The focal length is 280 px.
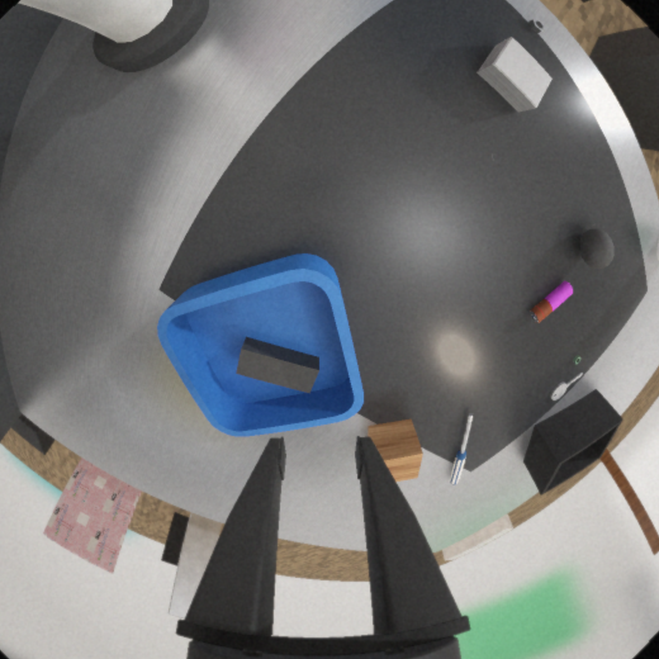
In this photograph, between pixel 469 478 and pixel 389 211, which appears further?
pixel 469 478

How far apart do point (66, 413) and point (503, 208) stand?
55.2 centimetres

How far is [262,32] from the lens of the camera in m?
0.104

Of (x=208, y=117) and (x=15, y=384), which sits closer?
(x=208, y=117)

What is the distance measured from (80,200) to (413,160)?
0.256m

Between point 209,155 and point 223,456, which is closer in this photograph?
point 209,155

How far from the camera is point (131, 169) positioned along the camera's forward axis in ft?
0.465

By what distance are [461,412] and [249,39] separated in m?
0.375

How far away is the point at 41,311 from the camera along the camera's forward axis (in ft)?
0.605

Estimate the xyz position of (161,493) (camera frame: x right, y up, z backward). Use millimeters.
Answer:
(-275, -270, -346)

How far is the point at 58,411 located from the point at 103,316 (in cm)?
23.5

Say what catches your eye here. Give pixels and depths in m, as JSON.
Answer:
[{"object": "block", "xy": [278, 365], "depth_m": 0.201}, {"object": "ball", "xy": [596, 249], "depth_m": 0.154}, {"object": "screwdriver", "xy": [460, 454], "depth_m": 0.294}, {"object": "key", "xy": [563, 388], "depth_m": 0.265}, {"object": "battery", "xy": [551, 302], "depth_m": 0.196}, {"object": "tray", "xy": [273, 322], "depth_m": 0.204}]

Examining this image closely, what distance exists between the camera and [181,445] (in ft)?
0.913

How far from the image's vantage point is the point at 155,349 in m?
0.214

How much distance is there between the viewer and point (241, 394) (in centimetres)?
23.7

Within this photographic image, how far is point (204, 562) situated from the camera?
789 millimetres

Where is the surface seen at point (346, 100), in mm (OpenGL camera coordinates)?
(12, 144, -135)

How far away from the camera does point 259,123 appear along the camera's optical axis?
0.140 metres
